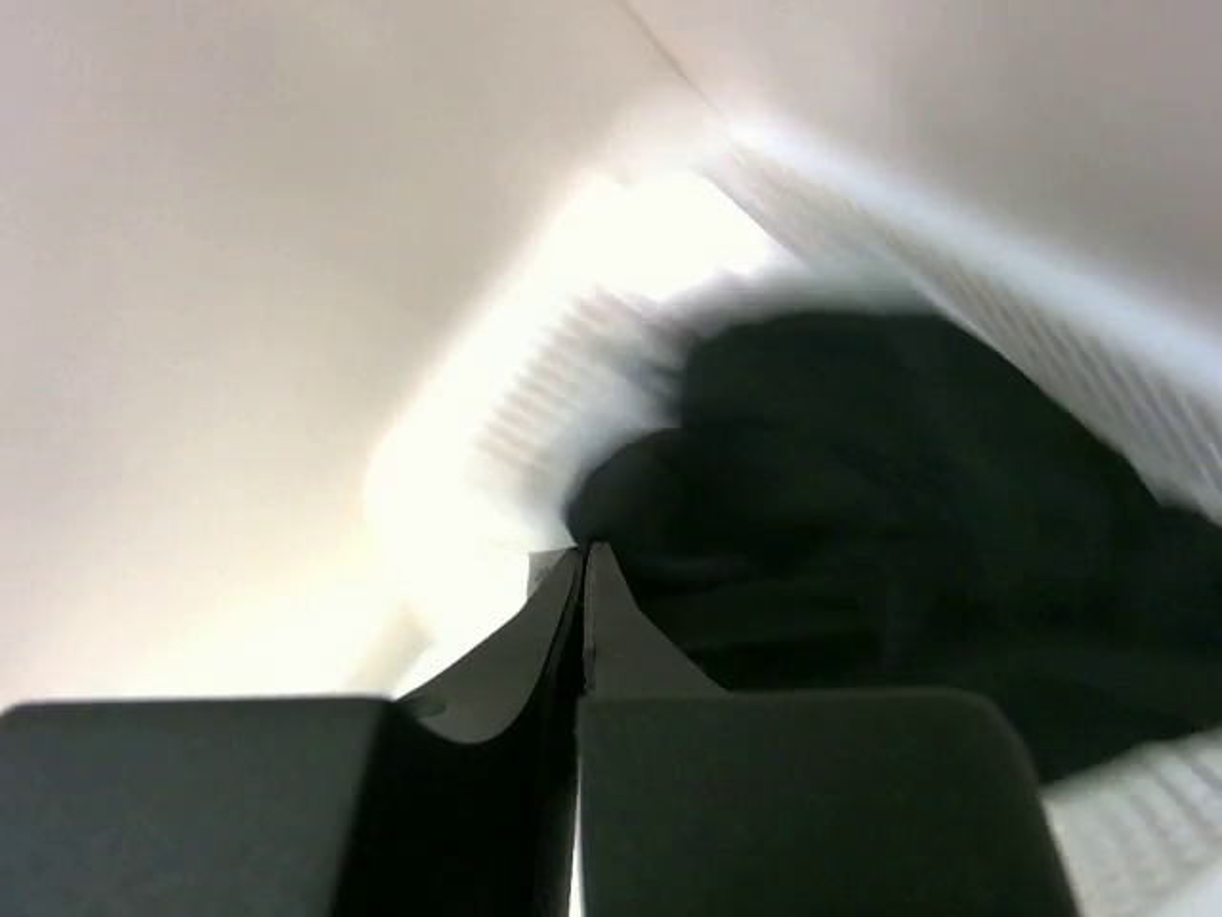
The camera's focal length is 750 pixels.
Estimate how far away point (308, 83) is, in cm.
27.9
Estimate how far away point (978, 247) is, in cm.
26.4
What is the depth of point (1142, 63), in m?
0.158
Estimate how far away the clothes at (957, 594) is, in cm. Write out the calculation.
Real span: about 23.4 cm
Edge pixels: (673, 376), (1148, 742)
Apparent span = sqrt((1148 - 673)^2 + (742 - 376)^2) = 600 px
Depth = focal length * real span / apparent span = 750 * 23.4 / 600 = 29.2 cm
